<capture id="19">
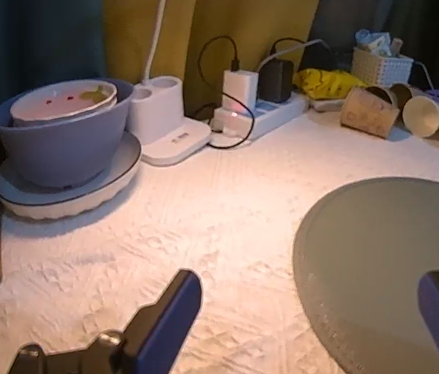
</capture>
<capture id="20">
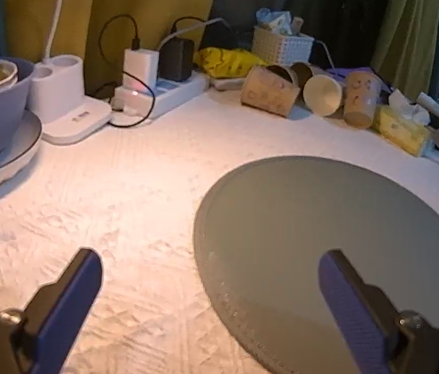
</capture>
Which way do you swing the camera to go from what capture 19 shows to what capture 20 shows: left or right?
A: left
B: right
B
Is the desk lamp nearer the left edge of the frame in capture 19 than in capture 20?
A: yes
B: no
B
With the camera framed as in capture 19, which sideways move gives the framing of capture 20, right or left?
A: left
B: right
B
